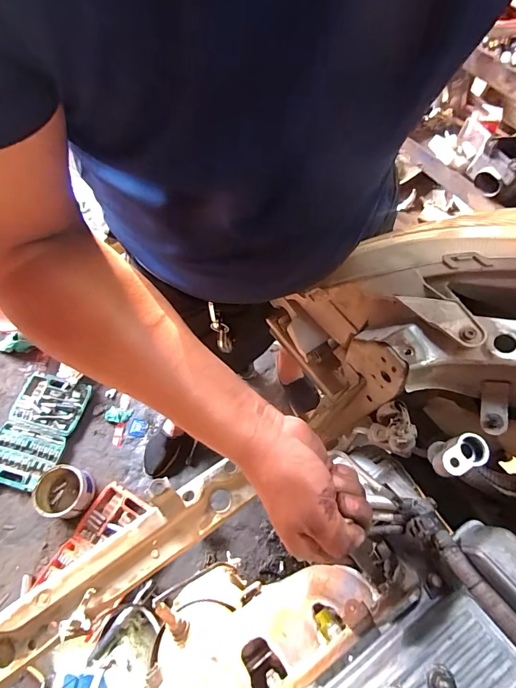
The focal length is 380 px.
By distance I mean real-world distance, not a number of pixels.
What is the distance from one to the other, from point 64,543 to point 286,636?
1046 mm

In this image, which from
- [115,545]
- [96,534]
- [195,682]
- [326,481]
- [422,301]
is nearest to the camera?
[326,481]

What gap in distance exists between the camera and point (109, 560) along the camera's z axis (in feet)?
2.345

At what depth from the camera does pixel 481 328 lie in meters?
0.337

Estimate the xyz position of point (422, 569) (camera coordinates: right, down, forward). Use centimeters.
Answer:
(15.4, 21.2, 34.6)

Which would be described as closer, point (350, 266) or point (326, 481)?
point (326, 481)

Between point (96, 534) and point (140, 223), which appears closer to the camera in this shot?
point (140, 223)

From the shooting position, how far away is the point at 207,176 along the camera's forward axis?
0.836 feet

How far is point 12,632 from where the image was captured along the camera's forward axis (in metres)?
0.675

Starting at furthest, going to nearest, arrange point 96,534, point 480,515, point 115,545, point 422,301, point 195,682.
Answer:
1. point 96,534
2. point 115,545
3. point 480,515
4. point 195,682
5. point 422,301

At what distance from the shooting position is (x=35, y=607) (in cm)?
68.5

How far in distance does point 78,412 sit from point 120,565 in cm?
79.4

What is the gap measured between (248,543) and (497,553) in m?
1.010

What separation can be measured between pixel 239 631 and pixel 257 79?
21.19 inches

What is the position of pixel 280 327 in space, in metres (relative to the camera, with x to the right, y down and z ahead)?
(0.033, -0.023, 0.542)

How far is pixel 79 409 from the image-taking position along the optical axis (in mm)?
1392

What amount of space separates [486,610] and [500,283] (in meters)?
0.285

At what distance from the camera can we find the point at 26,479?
128.2cm

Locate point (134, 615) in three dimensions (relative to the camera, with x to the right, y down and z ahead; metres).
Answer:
(-0.353, 0.781, 1.081)

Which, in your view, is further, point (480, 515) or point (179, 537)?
point (179, 537)

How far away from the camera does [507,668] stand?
0.882ft

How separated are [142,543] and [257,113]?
758 millimetres

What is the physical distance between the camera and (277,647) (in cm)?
40.1
